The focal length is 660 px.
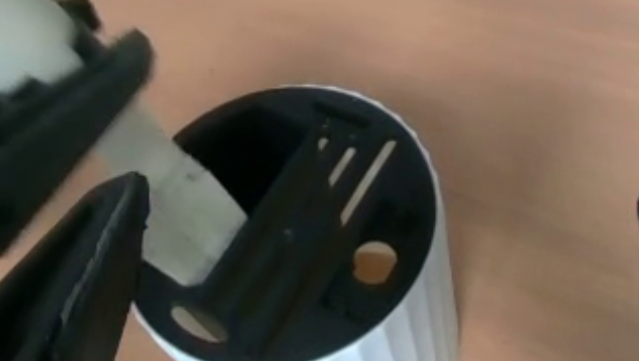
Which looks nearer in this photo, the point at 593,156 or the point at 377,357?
the point at 377,357

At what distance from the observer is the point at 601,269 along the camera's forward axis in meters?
0.466

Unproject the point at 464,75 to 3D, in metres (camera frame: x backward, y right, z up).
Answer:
(-0.605, 0.134, 0.096)

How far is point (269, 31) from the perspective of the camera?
0.695 meters

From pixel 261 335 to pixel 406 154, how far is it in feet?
0.346

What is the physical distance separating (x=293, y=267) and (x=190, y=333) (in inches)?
2.03

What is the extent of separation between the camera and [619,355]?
42.8 centimetres

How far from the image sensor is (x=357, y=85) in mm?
619

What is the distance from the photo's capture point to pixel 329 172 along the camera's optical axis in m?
0.309

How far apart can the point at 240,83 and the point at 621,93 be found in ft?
1.150

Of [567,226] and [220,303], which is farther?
[567,226]

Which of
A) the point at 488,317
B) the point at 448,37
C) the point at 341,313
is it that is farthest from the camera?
the point at 448,37

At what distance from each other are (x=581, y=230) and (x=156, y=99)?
41.7 centimetres

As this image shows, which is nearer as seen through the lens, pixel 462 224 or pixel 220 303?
pixel 220 303

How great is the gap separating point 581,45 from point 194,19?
403 mm

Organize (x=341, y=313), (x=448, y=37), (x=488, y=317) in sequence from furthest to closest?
(x=448, y=37), (x=488, y=317), (x=341, y=313)

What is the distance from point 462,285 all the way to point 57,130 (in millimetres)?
346

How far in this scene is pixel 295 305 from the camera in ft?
0.921

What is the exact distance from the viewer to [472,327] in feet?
1.513

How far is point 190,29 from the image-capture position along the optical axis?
0.724 metres

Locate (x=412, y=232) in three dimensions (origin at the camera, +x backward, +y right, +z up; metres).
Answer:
(-0.290, 0.041, -0.023)

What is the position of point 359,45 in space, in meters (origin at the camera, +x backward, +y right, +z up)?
(-0.655, 0.040, 0.133)

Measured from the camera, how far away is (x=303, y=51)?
666 millimetres
